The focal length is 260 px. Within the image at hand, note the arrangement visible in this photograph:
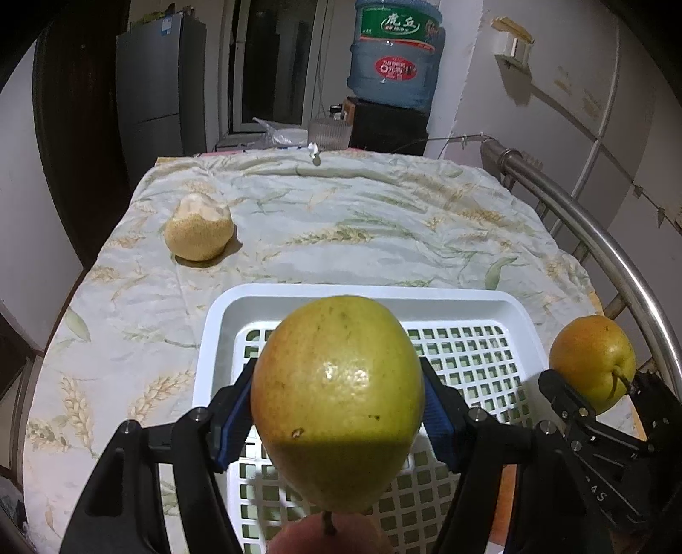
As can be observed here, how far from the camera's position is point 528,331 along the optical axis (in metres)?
0.225

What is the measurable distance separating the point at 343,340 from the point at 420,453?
0.149 meters

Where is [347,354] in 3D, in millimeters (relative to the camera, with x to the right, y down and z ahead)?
(3, 18, 77)

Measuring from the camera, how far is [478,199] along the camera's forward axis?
1.364 feet

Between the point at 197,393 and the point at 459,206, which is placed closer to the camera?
the point at 197,393

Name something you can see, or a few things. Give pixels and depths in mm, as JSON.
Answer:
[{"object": "green-yellow pear", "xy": [337, 401], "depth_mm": 69}, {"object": "white slotted basket", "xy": [455, 304], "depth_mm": 236}, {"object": "cloth-covered tabletop", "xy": [384, 213], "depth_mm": 368}]

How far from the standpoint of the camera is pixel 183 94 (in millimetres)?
1087

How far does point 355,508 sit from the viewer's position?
73mm

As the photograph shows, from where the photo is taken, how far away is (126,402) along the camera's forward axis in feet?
0.495

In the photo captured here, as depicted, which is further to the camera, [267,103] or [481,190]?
[267,103]

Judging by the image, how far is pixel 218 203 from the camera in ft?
0.909

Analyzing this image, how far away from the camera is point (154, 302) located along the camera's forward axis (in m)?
0.224

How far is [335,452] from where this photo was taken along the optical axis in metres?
0.066

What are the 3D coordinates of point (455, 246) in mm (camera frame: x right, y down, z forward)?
(176, -70, 356)

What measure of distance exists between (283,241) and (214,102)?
2.141 m

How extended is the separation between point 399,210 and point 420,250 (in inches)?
3.57

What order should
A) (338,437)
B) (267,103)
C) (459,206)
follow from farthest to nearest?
(267,103), (459,206), (338,437)

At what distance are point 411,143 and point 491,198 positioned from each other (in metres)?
0.369
